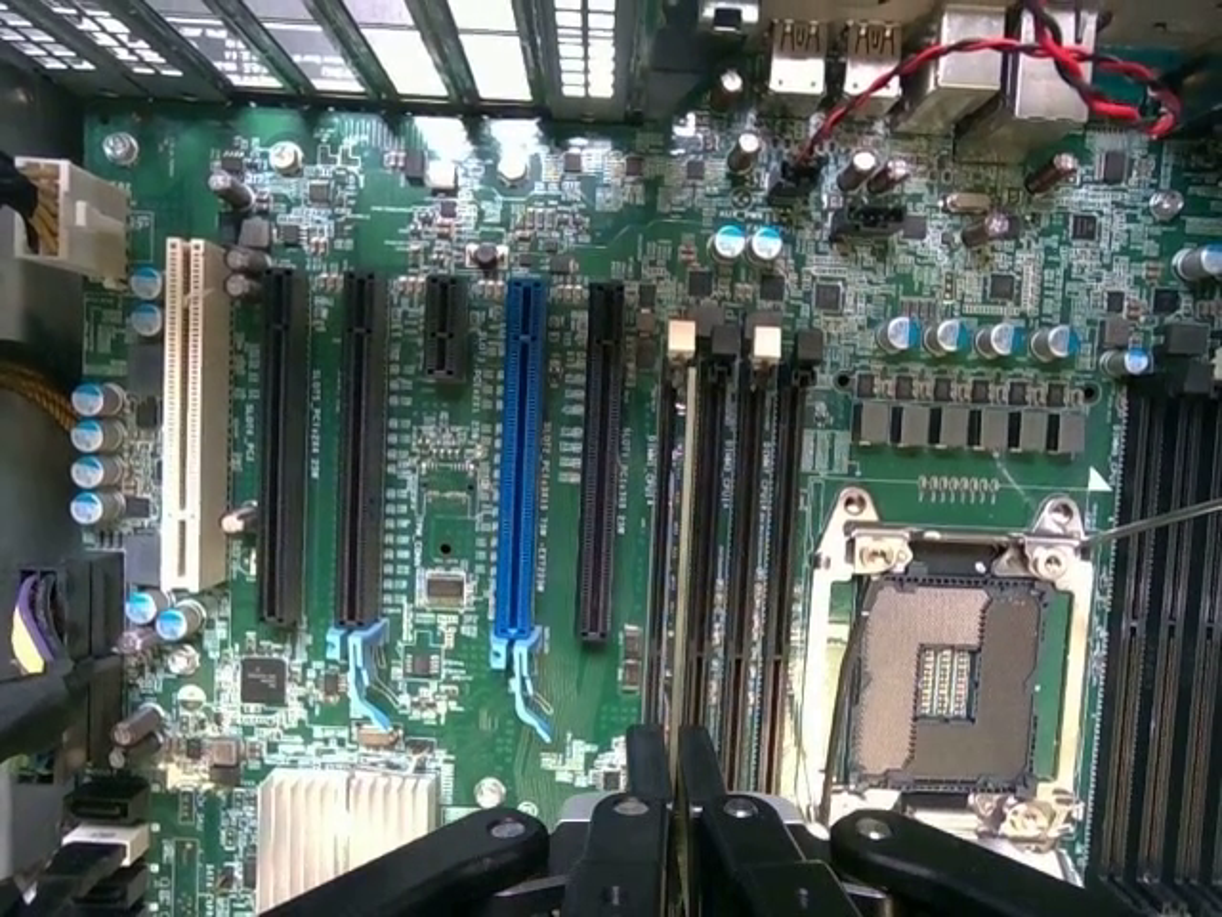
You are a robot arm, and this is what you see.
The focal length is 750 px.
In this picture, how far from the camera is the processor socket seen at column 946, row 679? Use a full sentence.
The processor socket seen at column 946, row 679 is at a depth of 0.201 metres.
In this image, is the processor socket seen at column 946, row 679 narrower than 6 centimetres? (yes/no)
Yes.
